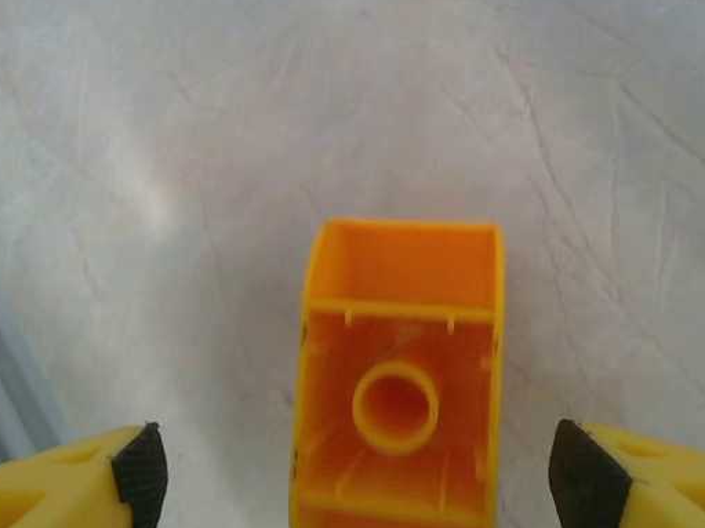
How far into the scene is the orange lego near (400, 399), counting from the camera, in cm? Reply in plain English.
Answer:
From the viewpoint of this photo, the orange lego near (400, 399) is 9.0 cm away.
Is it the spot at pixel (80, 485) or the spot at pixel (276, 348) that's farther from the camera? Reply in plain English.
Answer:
When the spot at pixel (80, 485) and the spot at pixel (276, 348) are compared by camera distance, the farther is the spot at pixel (276, 348).
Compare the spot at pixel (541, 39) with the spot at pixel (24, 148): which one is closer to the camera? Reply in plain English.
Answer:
Measured from the camera, the closer of the spot at pixel (541, 39) and the spot at pixel (24, 148) is the spot at pixel (541, 39).
